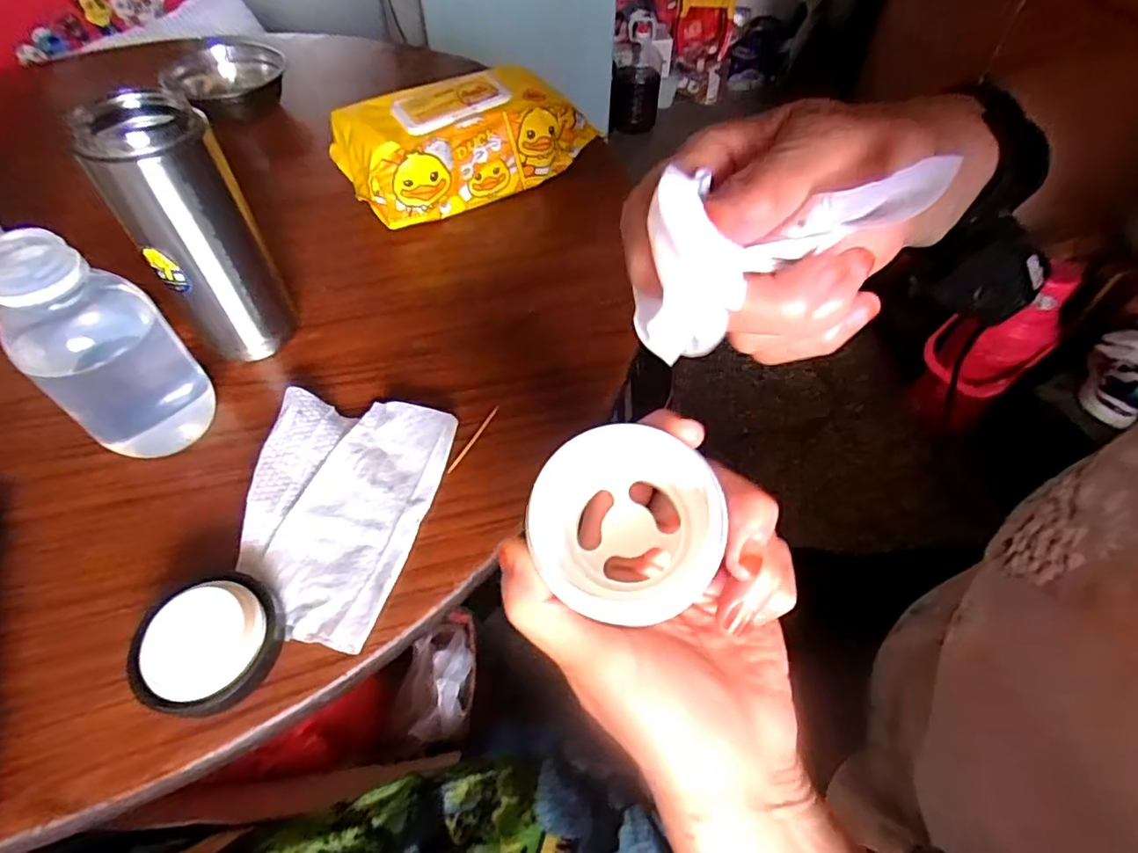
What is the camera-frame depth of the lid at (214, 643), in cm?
27.8
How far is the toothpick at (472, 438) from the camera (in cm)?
36.9
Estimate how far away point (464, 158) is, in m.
0.49
